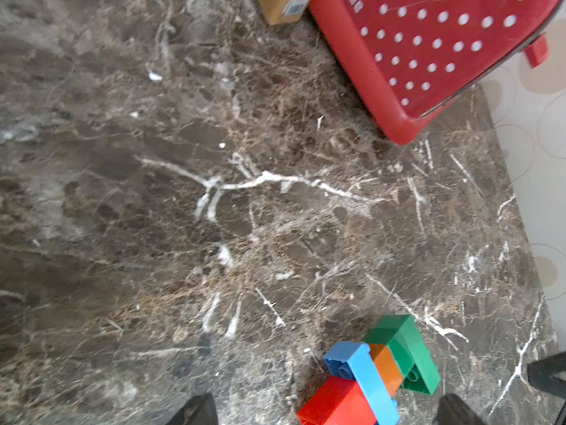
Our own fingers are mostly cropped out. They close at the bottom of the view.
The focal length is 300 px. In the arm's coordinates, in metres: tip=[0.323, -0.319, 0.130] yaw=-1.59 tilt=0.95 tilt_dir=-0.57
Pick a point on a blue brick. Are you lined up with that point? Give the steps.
Blue brick: pixel (349, 361)
Going straight down, the gripper lands at: (213, 375)
Offset right in the image: about 0.085 m
Offset up in the image: about 0.007 m
Image right, in the arm's axes = (cos(yaw), sin(yaw)) = (cos(-1.59), sin(-1.59)) = (-0.019, -1.000)
Image up, in the arm's axes = (-sin(yaw), cos(yaw)) = (1.000, -0.019)
Move = offset right * image right + offset up * image up = 0.085 * (-0.019, -1.000) + 0.007 * (1.000, -0.019) = (0.005, -0.085) m
New position = tip + move = (0.323, -0.319) + (0.005, -0.085) = (0.328, -0.404) m
Distance to move = sqrt(0.005^2 + (-0.085)^2) = 0.085 m
Lined up (within 0.02 m)? 0.085 >= 0.02, so no
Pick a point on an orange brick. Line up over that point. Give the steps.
Orange brick: pixel (381, 356)
Going straight down, the gripper lands at: (213, 375)
Offset right in the image: about 0.117 m
Offset up in the image: about 0.009 m
Image right, in the arm's axes = (cos(yaw), sin(yaw)) = (cos(-1.59), sin(-1.59)) = (-0.019, -1.000)
Image up, in the arm's axes = (-sin(yaw), cos(yaw)) = (1.000, -0.019)
Move = offset right * image right + offset up * image up = 0.117 * (-0.019, -1.000) + 0.009 * (1.000, -0.019) = (0.007, -0.117) m
New position = tip + move = (0.323, -0.319) + (0.007, -0.117) = (0.330, -0.436) m
Distance to move = sqrt(0.007^2 + (-0.117)^2) = 0.117 m
Lined up to begin with (within 0.02 m)? 0.117 >= 0.02, so no
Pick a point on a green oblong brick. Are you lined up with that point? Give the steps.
Green oblong brick: pixel (396, 333)
Going straight down, the gripper lands at: (213, 375)
Offset right in the image: about 0.135 m
Offset up in the image: about 0.025 m
Image right, in the arm's axes = (cos(yaw), sin(yaw)) = (cos(-1.59), sin(-1.59)) = (-0.019, -1.000)
Image up, in the arm's axes = (-sin(yaw), cos(yaw)) = (1.000, -0.019)
Move = offset right * image right + offset up * image up = 0.135 * (-0.019, -1.000) + 0.025 * (1.000, -0.019) = (0.022, -0.135) m
New position = tip + move = (0.323, -0.319) + (0.022, -0.135) = (0.345, -0.454) m
Distance to move = sqrt(0.022^2 + (-0.135)^2) = 0.137 m
Lined up (within 0.02 m)? 0.137 >= 0.02, so no
